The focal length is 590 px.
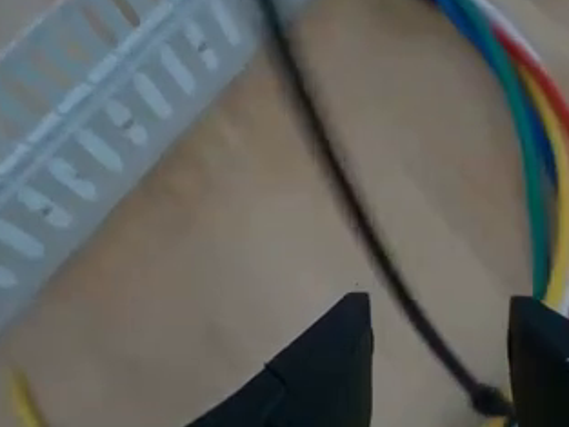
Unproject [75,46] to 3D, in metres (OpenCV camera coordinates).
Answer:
(-0.081, -0.066, 0.247)

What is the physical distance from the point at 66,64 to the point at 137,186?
54 millimetres

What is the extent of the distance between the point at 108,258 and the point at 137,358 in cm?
4.5

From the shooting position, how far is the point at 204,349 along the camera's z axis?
0.218m

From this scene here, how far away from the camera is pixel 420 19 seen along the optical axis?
0.254 metres

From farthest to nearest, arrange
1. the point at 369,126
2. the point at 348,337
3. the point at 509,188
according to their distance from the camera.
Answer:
the point at 369,126
the point at 509,188
the point at 348,337

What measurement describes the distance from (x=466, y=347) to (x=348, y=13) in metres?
0.161

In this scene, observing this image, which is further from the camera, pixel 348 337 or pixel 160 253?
pixel 160 253

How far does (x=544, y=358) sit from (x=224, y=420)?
4.3cm

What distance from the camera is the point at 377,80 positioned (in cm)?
24.4

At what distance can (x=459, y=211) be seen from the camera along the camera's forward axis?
0.206 meters

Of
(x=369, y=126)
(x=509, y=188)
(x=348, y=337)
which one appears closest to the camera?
(x=348, y=337)

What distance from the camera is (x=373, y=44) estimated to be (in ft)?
0.835

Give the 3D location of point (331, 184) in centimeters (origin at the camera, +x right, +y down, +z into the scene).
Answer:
(1.9, -1.1, 23.0)

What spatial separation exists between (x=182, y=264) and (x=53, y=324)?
0.054 m

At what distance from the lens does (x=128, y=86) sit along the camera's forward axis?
222 mm

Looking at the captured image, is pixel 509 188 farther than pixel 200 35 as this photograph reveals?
No

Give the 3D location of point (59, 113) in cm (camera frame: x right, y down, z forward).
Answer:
(-7.4, -3.3, 21.1)

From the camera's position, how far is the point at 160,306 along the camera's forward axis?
23.1cm

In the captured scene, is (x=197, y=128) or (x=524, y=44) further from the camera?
(x=197, y=128)

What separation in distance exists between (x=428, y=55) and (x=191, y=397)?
0.529ft

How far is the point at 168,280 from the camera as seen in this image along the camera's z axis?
23.6 cm

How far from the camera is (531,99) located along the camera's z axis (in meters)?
0.210
